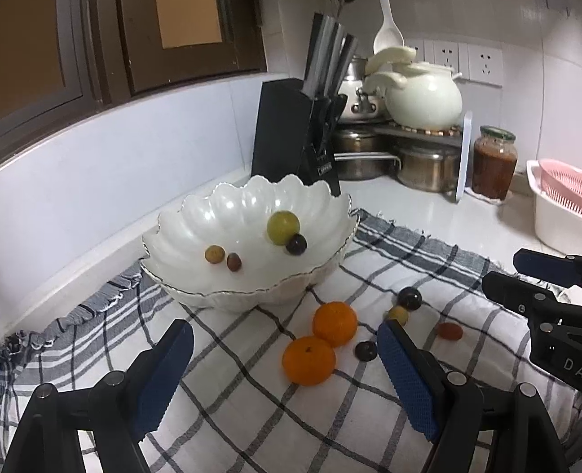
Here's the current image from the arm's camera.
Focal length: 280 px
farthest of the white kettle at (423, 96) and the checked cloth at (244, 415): the white kettle
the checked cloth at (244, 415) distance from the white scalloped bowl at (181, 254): 25.5cm
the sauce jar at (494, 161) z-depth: 43.1cm
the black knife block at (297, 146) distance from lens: 43.7cm
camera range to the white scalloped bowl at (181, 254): 38.5cm
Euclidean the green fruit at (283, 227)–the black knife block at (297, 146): 14.8cm
